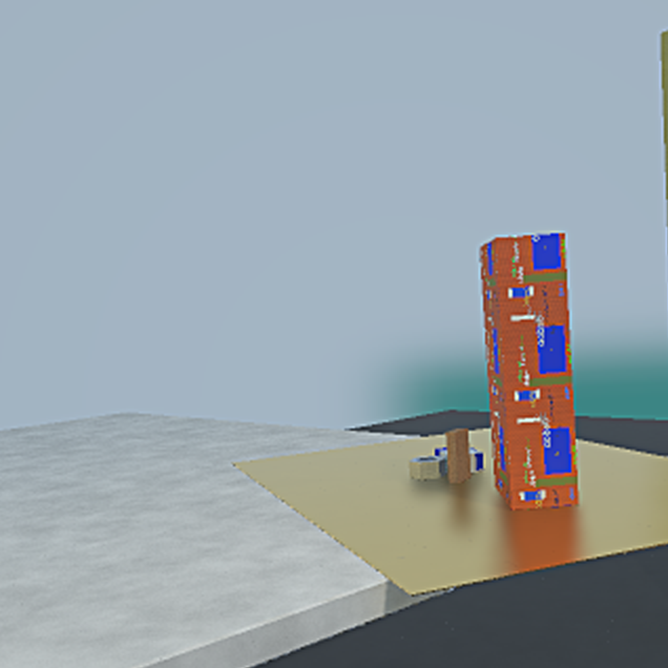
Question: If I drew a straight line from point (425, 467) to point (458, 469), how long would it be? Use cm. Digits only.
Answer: 5.0

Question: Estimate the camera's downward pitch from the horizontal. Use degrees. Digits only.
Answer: 1

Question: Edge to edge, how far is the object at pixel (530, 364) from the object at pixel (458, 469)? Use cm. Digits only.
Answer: 5.2

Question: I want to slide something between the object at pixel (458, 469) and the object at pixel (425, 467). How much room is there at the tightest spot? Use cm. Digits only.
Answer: 2.6

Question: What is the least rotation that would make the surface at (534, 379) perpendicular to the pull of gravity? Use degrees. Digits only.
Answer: 90

